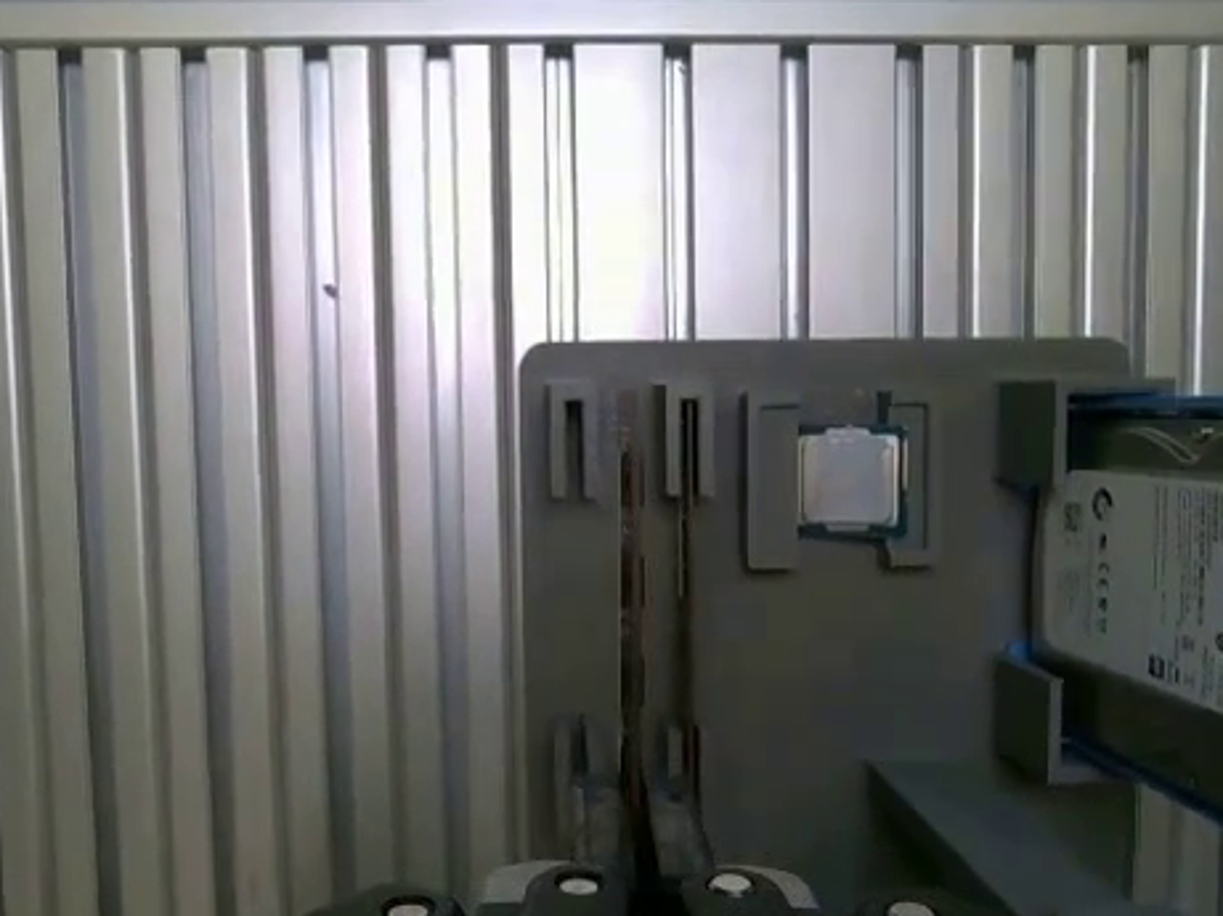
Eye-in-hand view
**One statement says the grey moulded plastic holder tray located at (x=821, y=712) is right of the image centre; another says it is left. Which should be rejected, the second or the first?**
the second

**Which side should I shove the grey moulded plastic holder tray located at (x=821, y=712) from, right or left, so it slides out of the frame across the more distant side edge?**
right

